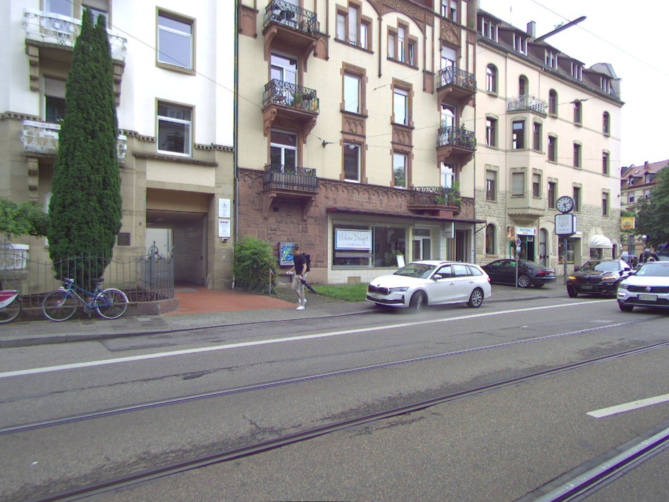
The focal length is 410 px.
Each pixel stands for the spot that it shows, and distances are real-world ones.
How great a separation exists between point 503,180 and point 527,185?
1.63m

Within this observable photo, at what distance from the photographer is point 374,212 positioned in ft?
73.4

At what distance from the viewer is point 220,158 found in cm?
1714

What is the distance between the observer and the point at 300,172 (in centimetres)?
1858

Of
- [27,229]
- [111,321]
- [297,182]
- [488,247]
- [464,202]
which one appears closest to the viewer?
[111,321]

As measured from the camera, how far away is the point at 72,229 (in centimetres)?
960

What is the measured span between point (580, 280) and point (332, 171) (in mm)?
12238

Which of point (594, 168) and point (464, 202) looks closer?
point (464, 202)

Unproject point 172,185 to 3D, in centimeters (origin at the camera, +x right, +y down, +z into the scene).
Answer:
(-648, -251, 1615)

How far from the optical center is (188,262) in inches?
851

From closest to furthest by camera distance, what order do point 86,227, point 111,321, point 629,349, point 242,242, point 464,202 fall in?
point 629,349, point 111,321, point 86,227, point 242,242, point 464,202

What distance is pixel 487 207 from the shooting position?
1108 inches

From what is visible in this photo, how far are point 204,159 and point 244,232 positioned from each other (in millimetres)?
3418

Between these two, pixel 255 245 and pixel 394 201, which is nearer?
pixel 255 245

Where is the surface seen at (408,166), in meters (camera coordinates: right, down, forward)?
(4.23, -4.64, 23.96)

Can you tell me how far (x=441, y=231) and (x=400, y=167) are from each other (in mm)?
4567

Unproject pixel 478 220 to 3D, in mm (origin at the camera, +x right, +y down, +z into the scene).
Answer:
(9423, -1916, 27608)

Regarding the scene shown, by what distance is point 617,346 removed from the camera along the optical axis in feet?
23.2

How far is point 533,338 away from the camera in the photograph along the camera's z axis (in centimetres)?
767

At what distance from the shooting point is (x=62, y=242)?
9.48 meters

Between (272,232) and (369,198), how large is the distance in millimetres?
6105

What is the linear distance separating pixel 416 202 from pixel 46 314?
19009 mm
